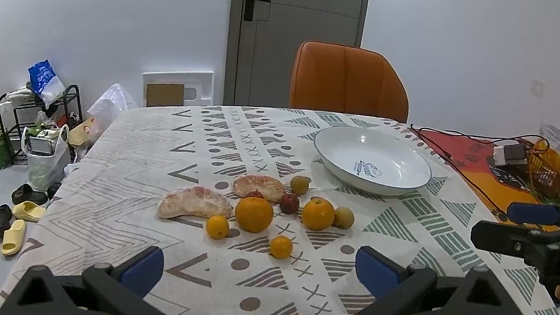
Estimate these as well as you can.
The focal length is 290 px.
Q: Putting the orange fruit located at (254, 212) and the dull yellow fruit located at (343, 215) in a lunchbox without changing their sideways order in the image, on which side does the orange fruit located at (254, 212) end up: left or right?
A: left
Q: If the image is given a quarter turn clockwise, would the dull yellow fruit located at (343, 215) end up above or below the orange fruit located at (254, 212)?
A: below
